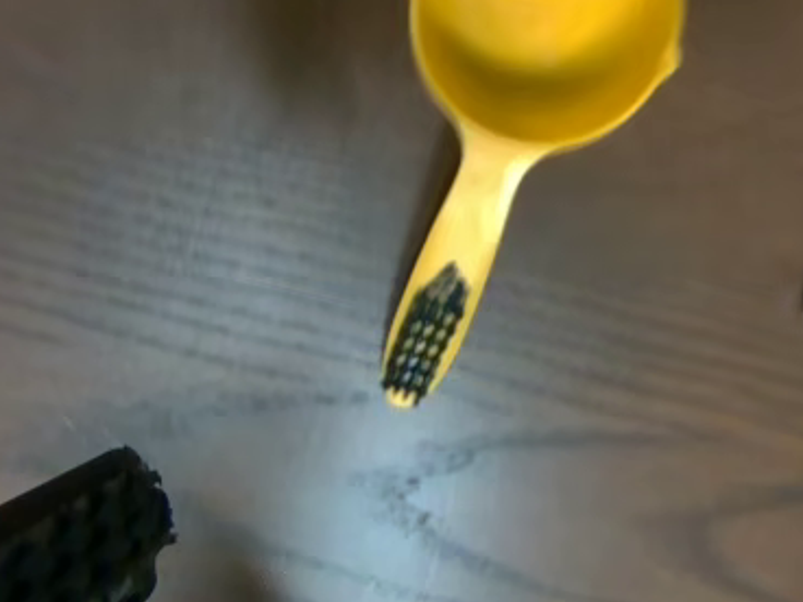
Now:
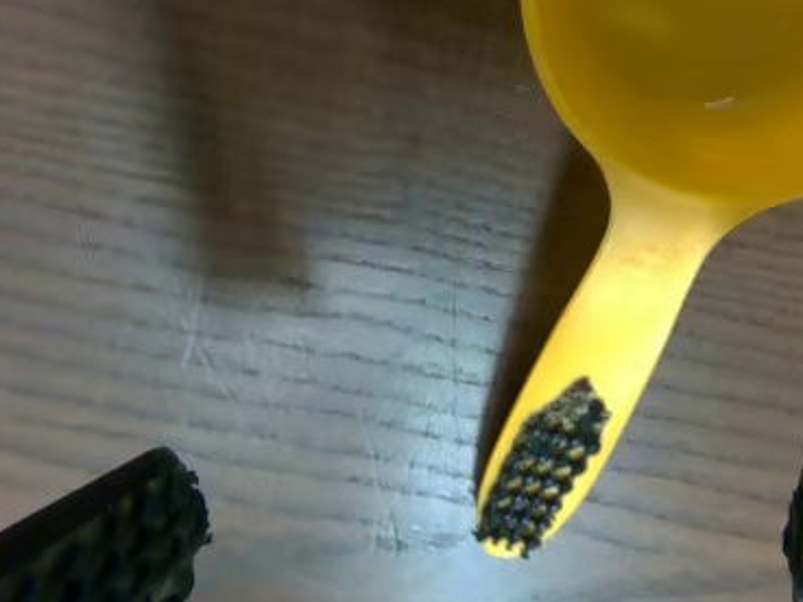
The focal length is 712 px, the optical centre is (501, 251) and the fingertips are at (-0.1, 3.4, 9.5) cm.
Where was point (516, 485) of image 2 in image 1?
[409, 346]
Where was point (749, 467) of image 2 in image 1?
[569, 349]
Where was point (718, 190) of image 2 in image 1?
[526, 136]
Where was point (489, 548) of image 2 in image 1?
[392, 398]
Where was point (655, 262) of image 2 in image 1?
[491, 182]
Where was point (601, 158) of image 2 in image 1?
[456, 115]
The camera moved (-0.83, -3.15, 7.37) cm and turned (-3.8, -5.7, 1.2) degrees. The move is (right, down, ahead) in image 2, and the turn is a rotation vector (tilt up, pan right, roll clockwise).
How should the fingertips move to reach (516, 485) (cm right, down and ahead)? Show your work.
Same point in image 1: (409, 346)
Lens distortion: small
Corrected for the turn = (409, 346) rotated by (3.8, 5.7, -1.2) degrees = (482, 299)
Disparity in y = 299 − 485 = -186 px
Pixels from centre = 299 − 251 = 48 px
Depth = (focal length × move down − pixels from centre × move ahead) / disparity = (712 × (-3.15) − 48 × 7.37) / (-186) = (-2242.8 − 353.76) / (-186) = -2596.56 / (-186) = 14.0 cm
Right of the camera = (x − centre x) × depth / focal length = (516 − 501) × 14.0 / 712 = 0.3 cm
Down from the camera = (y − centre y) × depth / focal length = (485 − 251) × 14.0 / 712 = 4.6 cm
Offset = (right, down, depth) − fingertips = (0.3, 4.6, 14.0) − (-0.1, 3.4, 9.5) = (0.4, 1.2, 4.5) cm
Between the fingers? no
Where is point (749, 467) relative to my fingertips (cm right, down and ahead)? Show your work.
Same point in image 1: (569, 349)
Lens distortion: small
Corrected for the turn = (569, 349) rotated by (3.8, 5.7, -1.2) degrees = (642, 300)
Disparity in y = 300 − 467 = -167 px
Pixels from centre = 300 − 251 = 49 px
Depth = (focal length × move down − pixels from centre × move ahead) / disparity = (712 × (-3.15) − 49 × 7.37) / (-167) = (-2242.8 − 361.13) / (-167) = -2603.93 / (-167) = 15.6 cm
Right of the camera = (x − centre x) × depth / focal length = (749 − 501) × 15.6 / 712 = 5.4 cm
Down from the camera = (y − centre y) × depth / focal length = (467 − 251) × 15.6 / 712 = 4.7 cm
Offset = (right, down, depth) − fingertips = (5.4, 4.7, 15.6) − (-0.1, 3.4, 9.5) = (5.5, 1.3, 6.1) cm
Between the fingers? no
